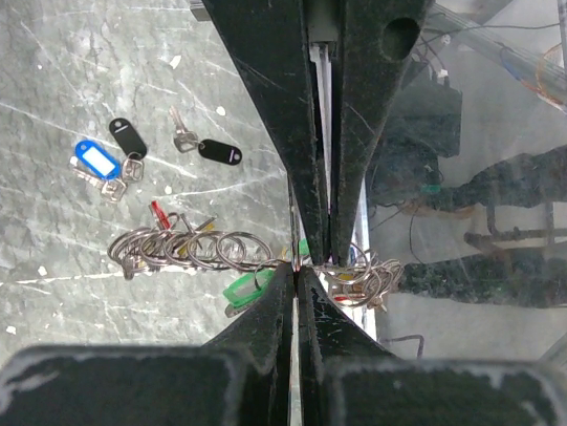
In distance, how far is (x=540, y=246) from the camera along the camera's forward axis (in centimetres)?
60.3

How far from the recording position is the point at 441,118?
57.5 centimetres

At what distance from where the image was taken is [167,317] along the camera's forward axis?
0.429 m

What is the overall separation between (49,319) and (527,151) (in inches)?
26.41

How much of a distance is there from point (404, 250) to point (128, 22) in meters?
0.418

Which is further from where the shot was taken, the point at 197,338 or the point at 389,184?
the point at 389,184

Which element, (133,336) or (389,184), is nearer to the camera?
(133,336)

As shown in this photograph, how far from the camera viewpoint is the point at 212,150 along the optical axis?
457mm

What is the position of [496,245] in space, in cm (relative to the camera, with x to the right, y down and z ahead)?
(30.8, 4.6, 57.7)

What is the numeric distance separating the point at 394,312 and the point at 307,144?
459 millimetres

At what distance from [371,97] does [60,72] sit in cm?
42.6

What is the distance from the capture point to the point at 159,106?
44.9cm

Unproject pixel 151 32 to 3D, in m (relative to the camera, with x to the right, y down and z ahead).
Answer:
(-0.143, -0.196, 0.455)

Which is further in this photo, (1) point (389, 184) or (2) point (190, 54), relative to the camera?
(1) point (389, 184)

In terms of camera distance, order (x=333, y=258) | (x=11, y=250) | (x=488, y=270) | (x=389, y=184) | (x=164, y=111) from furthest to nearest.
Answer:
(x=488, y=270) → (x=389, y=184) → (x=164, y=111) → (x=11, y=250) → (x=333, y=258)

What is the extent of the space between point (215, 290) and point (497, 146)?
46.0 centimetres

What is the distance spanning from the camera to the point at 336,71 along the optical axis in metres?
0.097

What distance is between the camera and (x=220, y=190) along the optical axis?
0.459m

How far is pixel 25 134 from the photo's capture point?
41.0 centimetres

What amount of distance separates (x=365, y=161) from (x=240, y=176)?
14.35 inches

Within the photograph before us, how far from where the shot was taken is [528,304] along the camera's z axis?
0.586 m

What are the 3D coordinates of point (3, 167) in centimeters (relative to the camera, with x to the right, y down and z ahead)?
(-26.7, -4.3, 40.2)

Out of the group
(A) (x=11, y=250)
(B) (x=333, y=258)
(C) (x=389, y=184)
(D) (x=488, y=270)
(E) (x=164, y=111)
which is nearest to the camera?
(B) (x=333, y=258)
